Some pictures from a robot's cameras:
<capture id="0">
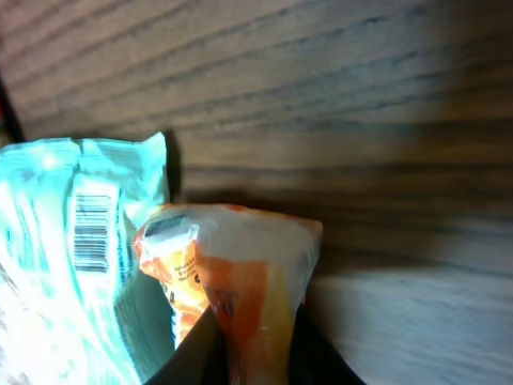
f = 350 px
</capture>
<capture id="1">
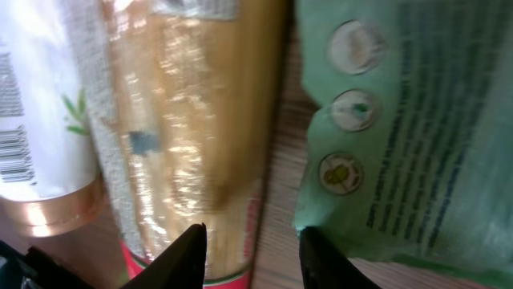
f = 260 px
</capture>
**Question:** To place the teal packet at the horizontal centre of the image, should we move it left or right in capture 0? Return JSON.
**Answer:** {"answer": "right"}

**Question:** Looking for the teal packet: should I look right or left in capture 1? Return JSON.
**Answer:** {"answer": "right"}

